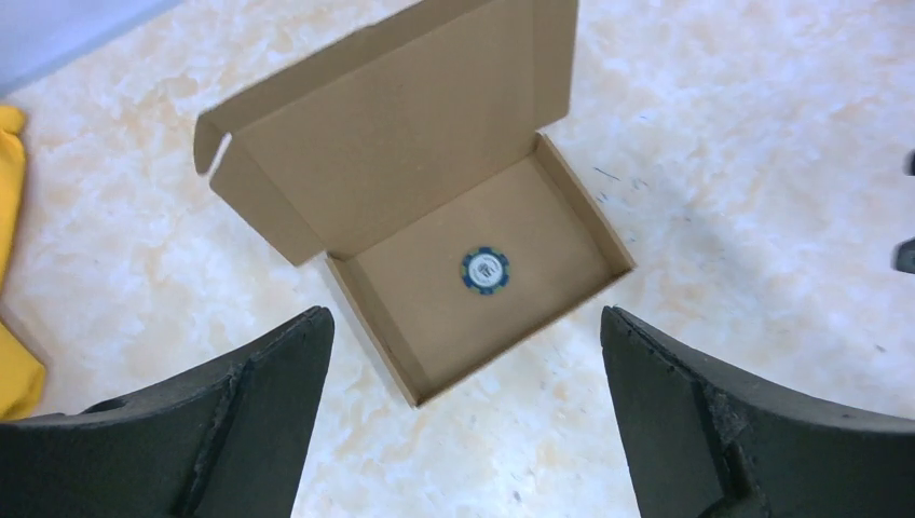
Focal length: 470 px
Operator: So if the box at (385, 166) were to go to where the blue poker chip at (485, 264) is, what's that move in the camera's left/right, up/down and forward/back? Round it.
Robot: Right by 7 centimetres, down by 7 centimetres, forward by 6 centimetres.
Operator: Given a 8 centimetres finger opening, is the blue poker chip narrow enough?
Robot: Yes.
